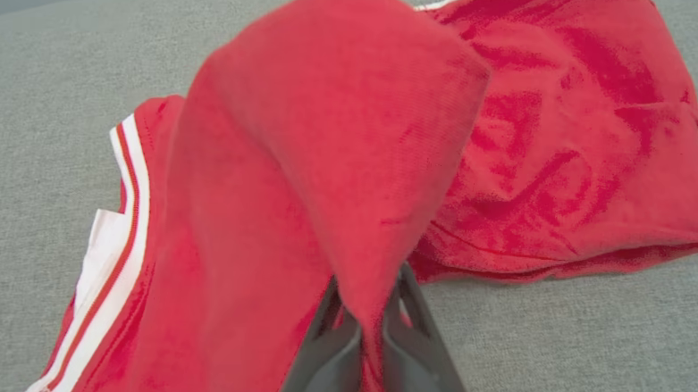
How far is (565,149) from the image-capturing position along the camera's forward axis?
18.5cm

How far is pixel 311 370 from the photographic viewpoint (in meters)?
0.070

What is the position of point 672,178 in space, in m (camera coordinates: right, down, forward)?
(0.132, -0.007, 0.177)

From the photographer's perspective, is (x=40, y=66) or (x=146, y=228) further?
(x=40, y=66)

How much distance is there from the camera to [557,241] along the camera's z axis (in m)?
0.176

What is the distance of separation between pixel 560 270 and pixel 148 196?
0.193 meters

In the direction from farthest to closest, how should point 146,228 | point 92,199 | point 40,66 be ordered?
point 40,66 > point 92,199 > point 146,228

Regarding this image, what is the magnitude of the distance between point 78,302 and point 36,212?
0.077m

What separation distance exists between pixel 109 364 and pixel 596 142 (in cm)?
23.5

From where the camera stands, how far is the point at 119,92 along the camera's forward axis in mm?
290

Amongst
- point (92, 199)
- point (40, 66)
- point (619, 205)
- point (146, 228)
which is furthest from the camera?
point (40, 66)

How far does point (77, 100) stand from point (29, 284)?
12.6cm

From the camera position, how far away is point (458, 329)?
0.196 metres

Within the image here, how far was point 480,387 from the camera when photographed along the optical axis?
0.184 meters

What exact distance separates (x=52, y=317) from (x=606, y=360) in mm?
264

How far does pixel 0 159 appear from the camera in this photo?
0.891 ft

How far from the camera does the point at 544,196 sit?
183 millimetres

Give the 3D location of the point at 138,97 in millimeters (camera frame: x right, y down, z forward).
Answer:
(-132, -61, 285)

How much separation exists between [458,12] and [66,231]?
0.765ft

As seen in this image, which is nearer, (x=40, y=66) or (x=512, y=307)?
(x=512, y=307)

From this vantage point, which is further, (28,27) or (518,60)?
(28,27)

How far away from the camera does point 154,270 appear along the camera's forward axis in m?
0.195

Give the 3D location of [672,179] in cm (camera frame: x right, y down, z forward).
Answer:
(13.2, -0.7, 17.7)
